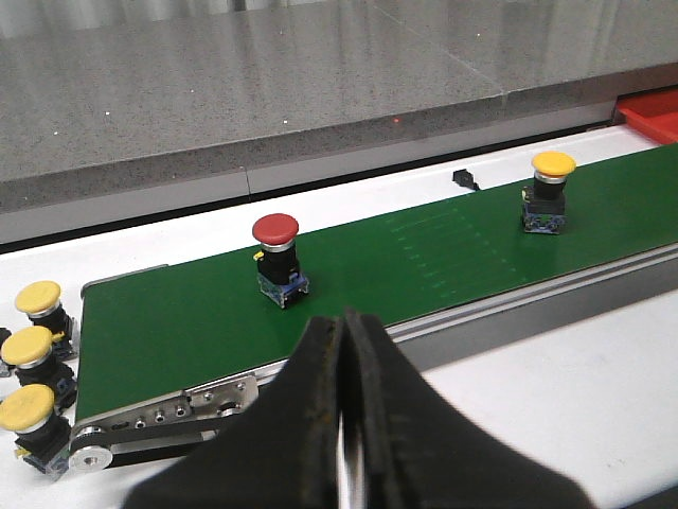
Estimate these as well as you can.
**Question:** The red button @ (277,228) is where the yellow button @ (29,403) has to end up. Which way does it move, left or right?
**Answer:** right

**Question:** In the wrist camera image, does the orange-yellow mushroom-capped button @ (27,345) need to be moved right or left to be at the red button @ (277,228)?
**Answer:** right

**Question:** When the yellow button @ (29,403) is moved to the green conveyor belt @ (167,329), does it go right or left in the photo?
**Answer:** right

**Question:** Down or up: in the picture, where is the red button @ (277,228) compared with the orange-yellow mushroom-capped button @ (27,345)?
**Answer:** up

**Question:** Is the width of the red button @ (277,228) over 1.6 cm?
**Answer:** yes

